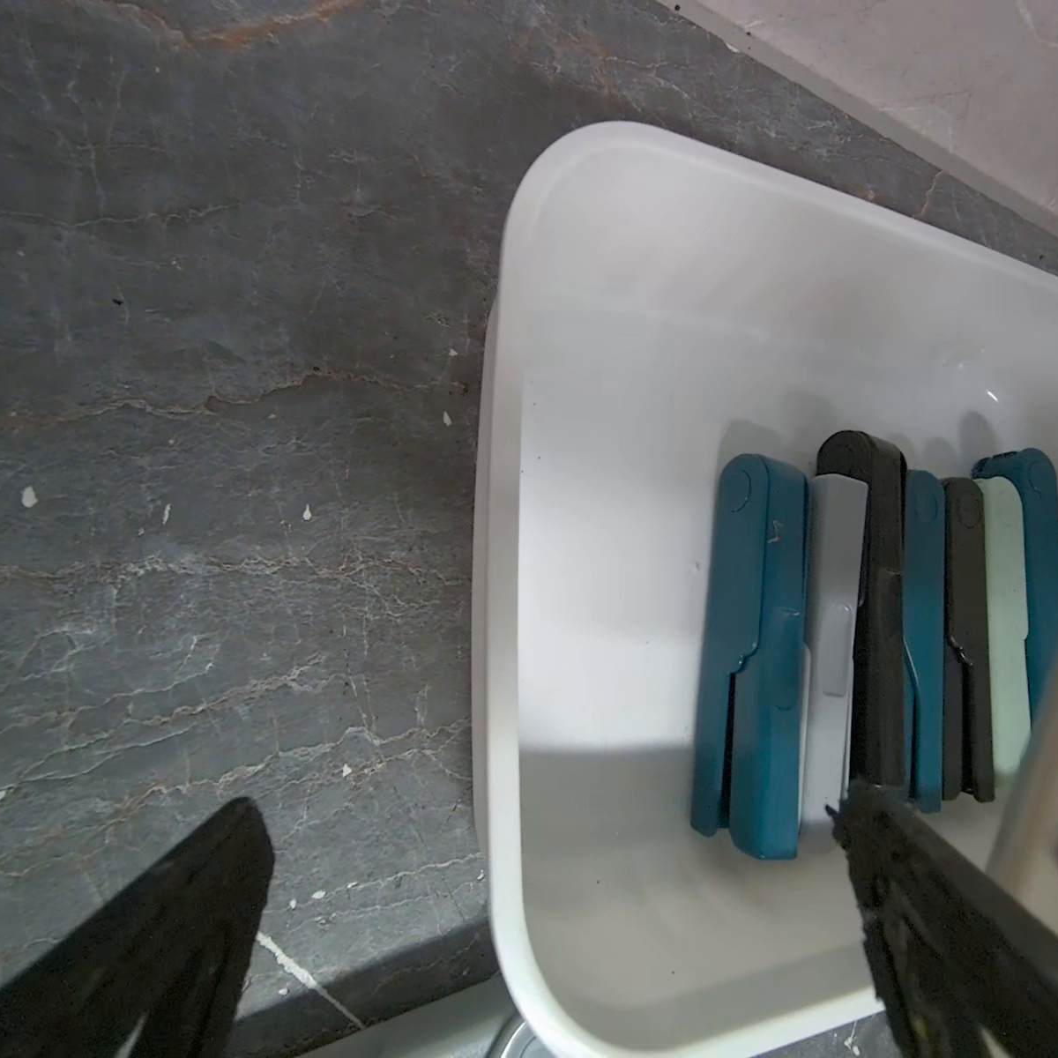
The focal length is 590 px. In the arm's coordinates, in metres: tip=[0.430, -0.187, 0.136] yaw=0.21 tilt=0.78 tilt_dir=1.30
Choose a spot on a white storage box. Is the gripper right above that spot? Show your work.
White storage box: pixel (723, 314)
Spot straight below the gripper: (474, 776)
Gap right in the image: about 0.122 m
Gap up in the image: about 0.162 m
Image right, in the arm's axes = (cos(yaw), sin(yaw)) = (cos(0.21), sin(0.21)) = (0.978, 0.208)
Image up, in the arm's axes = (-sin(yaw), cos(yaw)) = (-0.208, 0.978)
Move = gap right * image right + gap up * image up = 0.122 * (0.978, 0.208) + 0.162 * (-0.208, 0.978) = (0.086, 0.184) m
Target = tip + move = (0.430, -0.187) + (0.086, 0.184) = (0.516, -0.003) m
Distance to move = sqrt(0.086^2 + 0.184^2) = 0.203 m
Lined up (within 0.02 m)? 0.203 >= 0.02, so no
